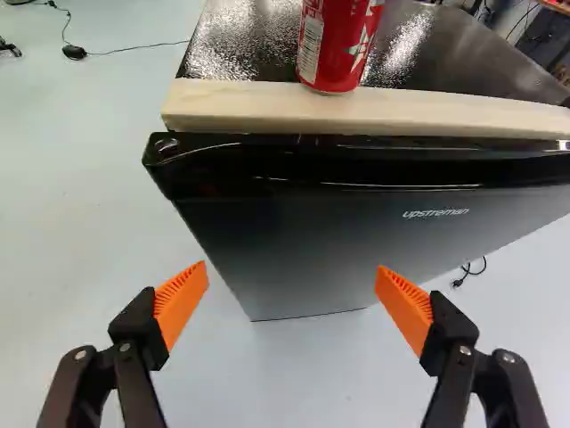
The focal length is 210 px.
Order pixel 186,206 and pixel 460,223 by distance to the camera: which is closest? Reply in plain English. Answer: That's pixel 186,206.
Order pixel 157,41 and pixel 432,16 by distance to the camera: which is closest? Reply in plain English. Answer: That's pixel 432,16.
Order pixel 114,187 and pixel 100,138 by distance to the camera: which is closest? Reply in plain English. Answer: That's pixel 114,187.
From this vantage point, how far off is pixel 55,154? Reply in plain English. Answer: Looks like 109.1 centimeters.
